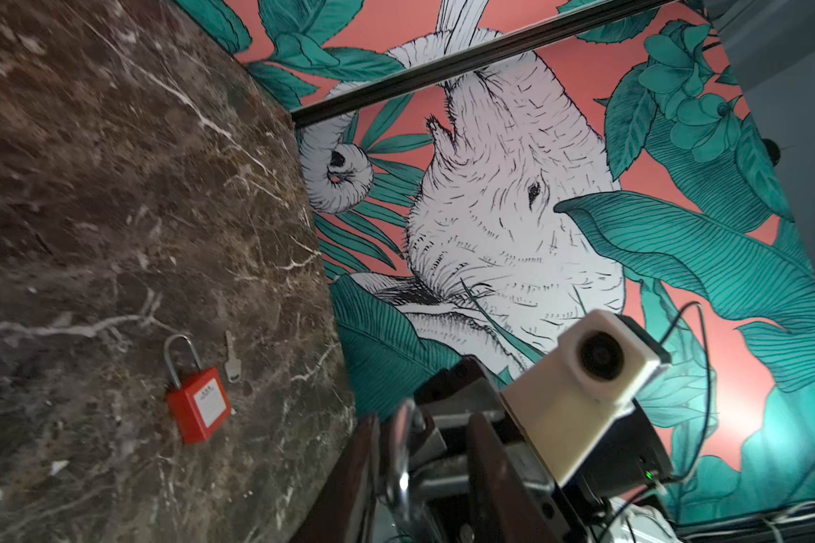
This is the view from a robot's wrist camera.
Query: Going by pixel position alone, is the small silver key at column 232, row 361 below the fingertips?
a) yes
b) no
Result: b)
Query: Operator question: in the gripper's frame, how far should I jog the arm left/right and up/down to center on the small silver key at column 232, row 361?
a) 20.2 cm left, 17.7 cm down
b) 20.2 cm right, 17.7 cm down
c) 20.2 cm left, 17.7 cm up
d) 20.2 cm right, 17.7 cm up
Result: a)
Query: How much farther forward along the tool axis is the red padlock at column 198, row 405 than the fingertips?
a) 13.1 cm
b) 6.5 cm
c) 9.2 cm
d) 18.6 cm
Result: a)
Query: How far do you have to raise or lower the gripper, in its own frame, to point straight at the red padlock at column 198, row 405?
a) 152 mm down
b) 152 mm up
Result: a)
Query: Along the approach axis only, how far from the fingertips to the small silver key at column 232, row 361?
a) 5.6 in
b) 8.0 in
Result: b)
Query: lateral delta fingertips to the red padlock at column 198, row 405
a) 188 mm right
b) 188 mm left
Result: b)
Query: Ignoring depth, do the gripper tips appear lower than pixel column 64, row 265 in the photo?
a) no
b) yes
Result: b)
